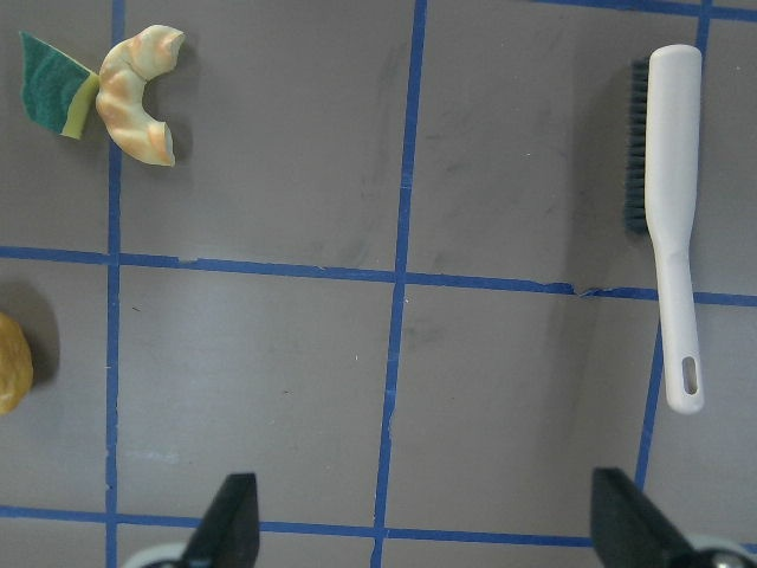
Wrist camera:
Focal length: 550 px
Tell me how to nudge the arm so it's aiming right at the green sponge wedge at (53, 86). Answer in cm. Answer in JSON. Count left and down as positive.
=> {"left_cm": 26.6, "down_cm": -18.2}
Work out how much the end effector should move sideways and vertically to point at the white brush at (668, 213). Answer in cm. Answer in JSON. Count left and down as positive.
=> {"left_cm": -20.4, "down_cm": -8.5}
What's the approach-axis offset to the white brush at (668, 213) from the fingertips in cm? Answer in JSON.
=> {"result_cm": 26.7}
What is the forward (approach-axis) distance from the jaw tips to the green sponge wedge at (53, 86) in cm? Answer in JSON.
=> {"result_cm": 27.7}
